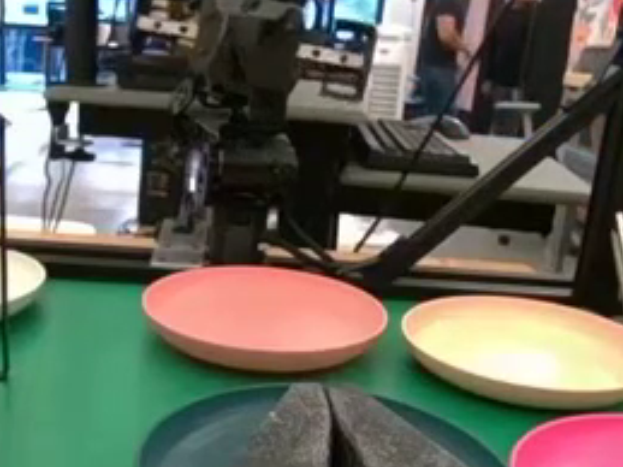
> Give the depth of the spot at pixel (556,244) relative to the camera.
~113.1 cm
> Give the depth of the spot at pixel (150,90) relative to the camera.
~115.7 cm
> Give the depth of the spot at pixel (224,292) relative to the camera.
~69.6 cm
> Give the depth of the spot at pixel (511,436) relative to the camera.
~52.3 cm
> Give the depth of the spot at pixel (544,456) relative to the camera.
~47.2 cm
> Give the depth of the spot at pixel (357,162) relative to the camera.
~115.2 cm
